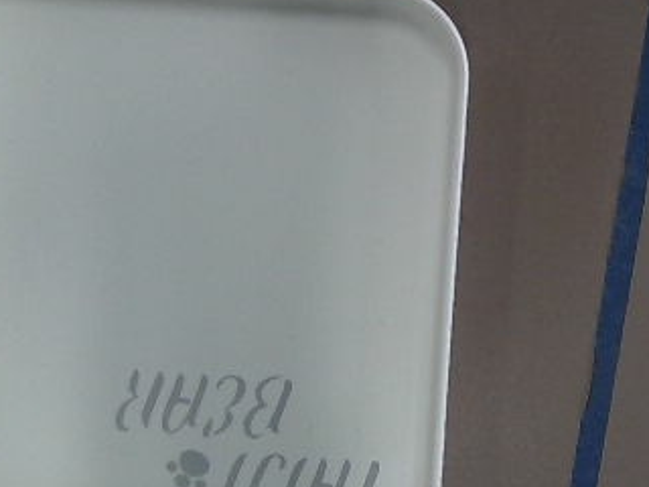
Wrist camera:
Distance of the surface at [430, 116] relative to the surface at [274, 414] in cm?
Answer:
12.8
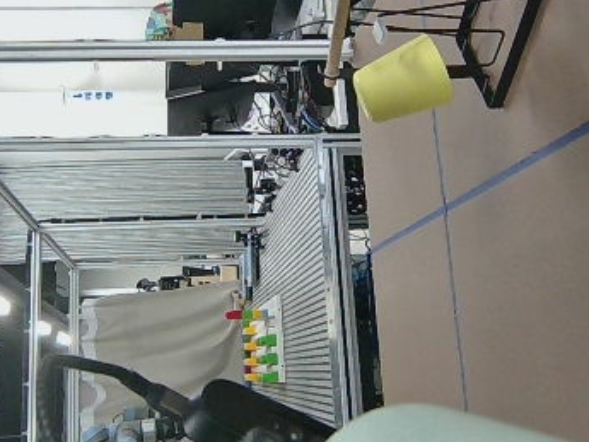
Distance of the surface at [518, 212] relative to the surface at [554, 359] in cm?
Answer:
15.2
